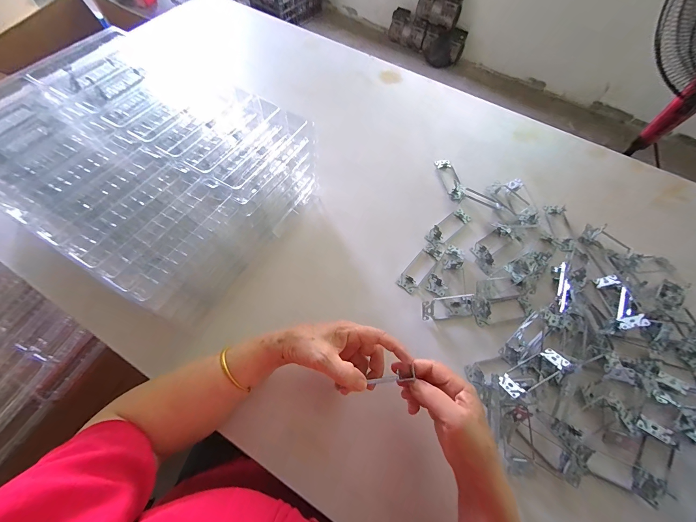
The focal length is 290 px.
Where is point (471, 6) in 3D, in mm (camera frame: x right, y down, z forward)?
(885, -1820, 2110)

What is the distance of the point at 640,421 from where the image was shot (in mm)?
434

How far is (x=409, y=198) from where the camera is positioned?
61.3cm

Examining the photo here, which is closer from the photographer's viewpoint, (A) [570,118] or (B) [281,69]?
(B) [281,69]

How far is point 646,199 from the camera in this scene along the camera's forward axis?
646mm

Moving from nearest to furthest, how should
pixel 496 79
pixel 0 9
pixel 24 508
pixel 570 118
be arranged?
pixel 24 508, pixel 0 9, pixel 570 118, pixel 496 79

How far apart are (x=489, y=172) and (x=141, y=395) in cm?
72.2

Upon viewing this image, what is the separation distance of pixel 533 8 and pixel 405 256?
2.470 m

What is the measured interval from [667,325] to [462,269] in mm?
352

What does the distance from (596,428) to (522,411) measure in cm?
11.6

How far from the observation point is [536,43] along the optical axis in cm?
207.3

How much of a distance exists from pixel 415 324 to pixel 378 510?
9.85 inches

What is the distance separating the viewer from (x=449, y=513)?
1.146 feet

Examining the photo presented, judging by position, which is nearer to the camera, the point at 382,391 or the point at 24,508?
the point at 24,508

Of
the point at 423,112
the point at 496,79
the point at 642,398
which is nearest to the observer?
the point at 642,398

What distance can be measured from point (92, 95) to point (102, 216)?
0.261 m

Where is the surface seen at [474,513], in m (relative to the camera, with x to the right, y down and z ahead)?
(0.134, 0.268, 0.312)

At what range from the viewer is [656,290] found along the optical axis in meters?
0.528

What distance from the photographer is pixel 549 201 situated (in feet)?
2.019

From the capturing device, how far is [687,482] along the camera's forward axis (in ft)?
1.354

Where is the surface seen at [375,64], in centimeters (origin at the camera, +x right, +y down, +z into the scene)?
(7.6, -55.3, 82.7)

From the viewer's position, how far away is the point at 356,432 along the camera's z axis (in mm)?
410

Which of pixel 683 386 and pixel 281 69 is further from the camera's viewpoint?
pixel 281 69
